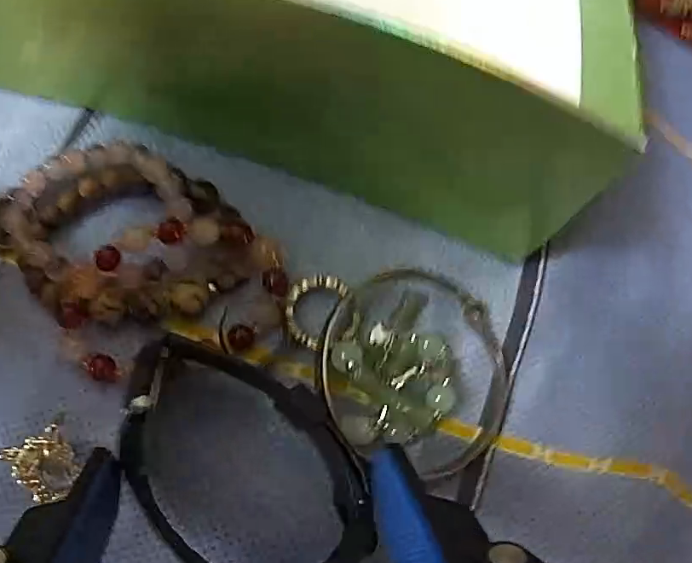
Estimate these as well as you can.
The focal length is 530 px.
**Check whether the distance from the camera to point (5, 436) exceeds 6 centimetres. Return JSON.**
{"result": true}

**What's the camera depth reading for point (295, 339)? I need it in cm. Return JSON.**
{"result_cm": 15.1}

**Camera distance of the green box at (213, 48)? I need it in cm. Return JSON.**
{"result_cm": 12.4}

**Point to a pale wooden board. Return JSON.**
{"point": null}

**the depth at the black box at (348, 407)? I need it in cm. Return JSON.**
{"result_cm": null}

